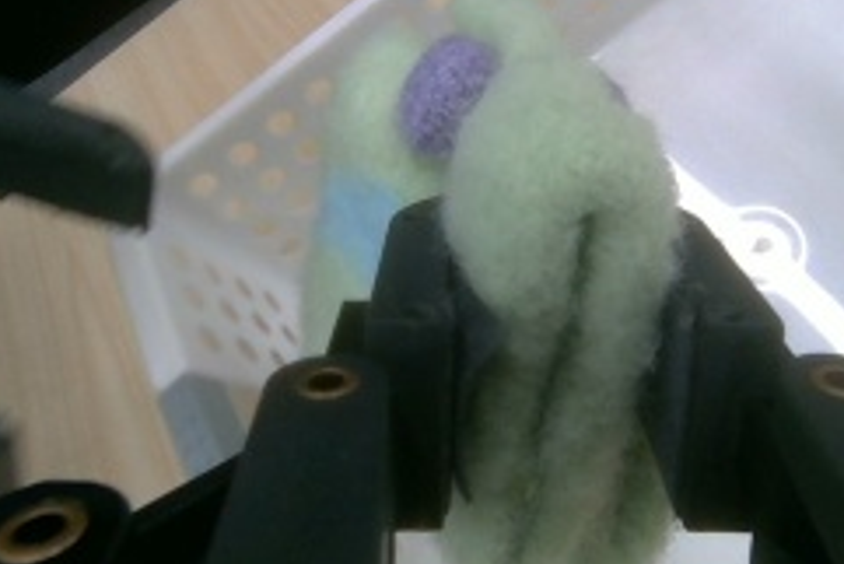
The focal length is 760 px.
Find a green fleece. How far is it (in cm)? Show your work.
Pixel: (551, 313)
Edges: (467, 285), (670, 285)
Size in pixels = 670 - 467 = 203 px
Actual size ≈ 2.1 cm
Depth = focal length · actual size / size in pixels = 760 · 2.1 / 203 = 7.9 cm
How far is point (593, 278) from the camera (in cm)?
7.8
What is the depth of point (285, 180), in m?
0.248
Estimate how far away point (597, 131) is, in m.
0.075
